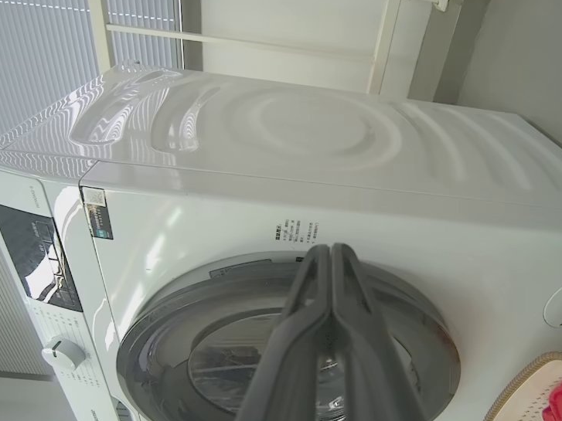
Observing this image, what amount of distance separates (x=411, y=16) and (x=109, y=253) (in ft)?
4.02

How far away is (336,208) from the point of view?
426 millimetres

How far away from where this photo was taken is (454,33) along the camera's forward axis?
1057mm

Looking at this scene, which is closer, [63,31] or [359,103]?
[359,103]

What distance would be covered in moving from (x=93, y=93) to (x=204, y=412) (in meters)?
0.55

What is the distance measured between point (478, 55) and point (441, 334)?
0.92m

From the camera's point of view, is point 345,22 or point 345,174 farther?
point 345,22

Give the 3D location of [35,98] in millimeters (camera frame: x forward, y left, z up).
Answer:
(1544, 932, 427)

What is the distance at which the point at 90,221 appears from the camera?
446 mm

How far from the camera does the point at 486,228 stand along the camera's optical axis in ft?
1.37

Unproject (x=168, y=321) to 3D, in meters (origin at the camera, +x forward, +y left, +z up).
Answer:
(0.474, 0.136, -0.138)

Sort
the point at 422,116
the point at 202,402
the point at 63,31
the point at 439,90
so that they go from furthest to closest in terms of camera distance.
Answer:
the point at 63,31 → the point at 439,90 → the point at 422,116 → the point at 202,402

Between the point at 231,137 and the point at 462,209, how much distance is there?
334 millimetres

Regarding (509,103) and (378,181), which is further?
(509,103)

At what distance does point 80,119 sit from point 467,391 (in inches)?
27.98

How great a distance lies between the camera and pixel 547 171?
570mm

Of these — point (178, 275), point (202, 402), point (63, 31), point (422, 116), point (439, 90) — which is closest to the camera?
point (178, 275)

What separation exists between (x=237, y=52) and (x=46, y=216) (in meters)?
1.07

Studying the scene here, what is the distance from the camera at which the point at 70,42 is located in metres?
1.44

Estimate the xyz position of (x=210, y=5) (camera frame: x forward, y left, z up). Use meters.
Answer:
(1.289, 0.227, 0.670)

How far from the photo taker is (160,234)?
1.456 feet

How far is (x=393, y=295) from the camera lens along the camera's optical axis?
1.408 ft

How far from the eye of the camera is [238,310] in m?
0.47
